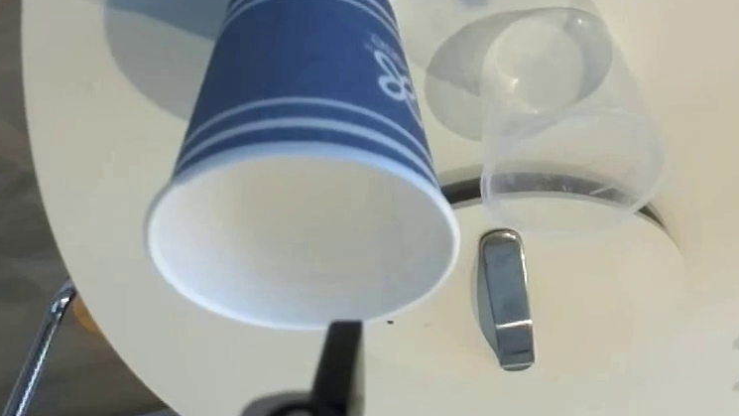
Find the distance between the spot at pixel (703, 99) and the camera. (Unit: m)
Approximately 0.323 m.

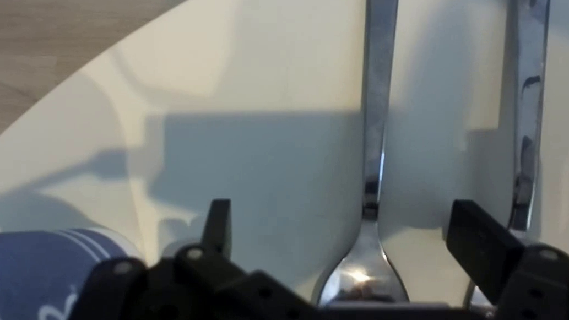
Find the distance between the spot at pixel (154, 122) and the camera. (Unit: m)
Approximately 0.197 m.

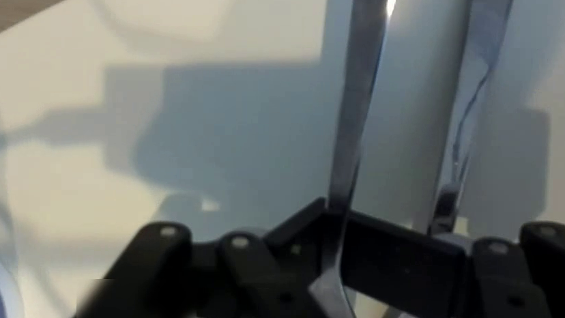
Find the distance between the spot at pixel (181, 9) and the camera. (Unit: m)
Approximately 0.193 m.

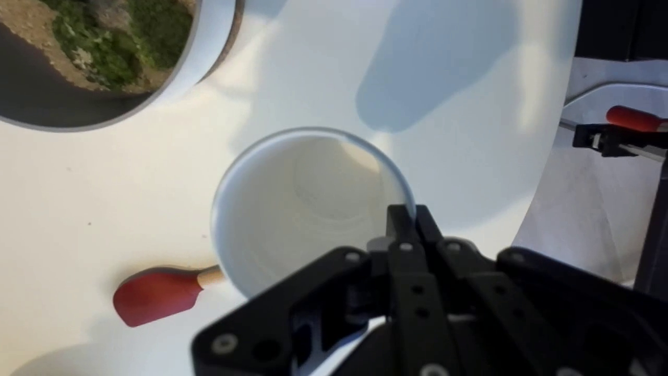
Find the distance between the spot at pixel (325, 257) and the camera. (Unit: m)
Approximately 0.121 m.

